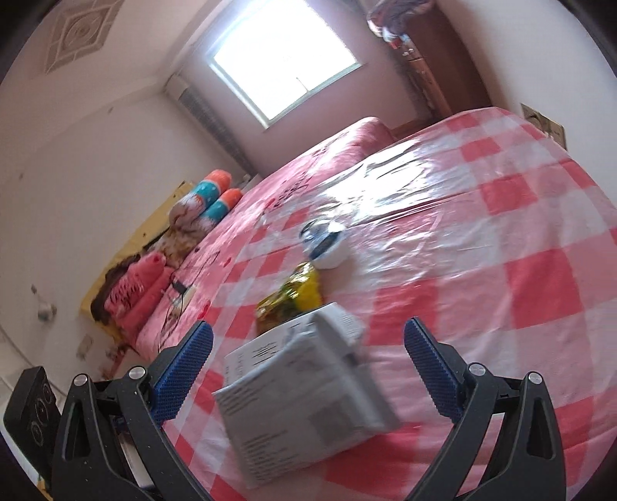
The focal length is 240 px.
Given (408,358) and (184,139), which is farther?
(184,139)

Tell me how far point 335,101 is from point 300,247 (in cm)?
248.3

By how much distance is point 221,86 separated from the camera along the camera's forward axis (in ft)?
7.565

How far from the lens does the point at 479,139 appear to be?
0.245 metres

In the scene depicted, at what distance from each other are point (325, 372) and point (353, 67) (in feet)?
8.771

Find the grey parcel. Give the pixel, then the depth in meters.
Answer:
[309,393], 0.132 meters

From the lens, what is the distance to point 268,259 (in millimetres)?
395

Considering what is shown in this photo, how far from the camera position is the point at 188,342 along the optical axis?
88 mm

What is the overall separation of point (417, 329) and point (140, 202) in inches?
108.02

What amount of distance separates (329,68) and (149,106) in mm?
2358

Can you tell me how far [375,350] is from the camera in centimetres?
16.4

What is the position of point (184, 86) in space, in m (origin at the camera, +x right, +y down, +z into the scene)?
(-1.689, -2.248, 2.222)

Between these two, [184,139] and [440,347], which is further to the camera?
[184,139]

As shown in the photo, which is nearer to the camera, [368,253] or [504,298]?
[504,298]

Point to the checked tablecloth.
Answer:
[521, 278]

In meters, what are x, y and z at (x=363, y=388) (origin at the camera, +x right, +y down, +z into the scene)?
(0.031, 0.080, 0.125)

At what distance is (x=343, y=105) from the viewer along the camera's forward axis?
7.181 ft

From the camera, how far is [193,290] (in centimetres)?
99.7

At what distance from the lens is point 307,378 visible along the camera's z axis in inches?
5.40
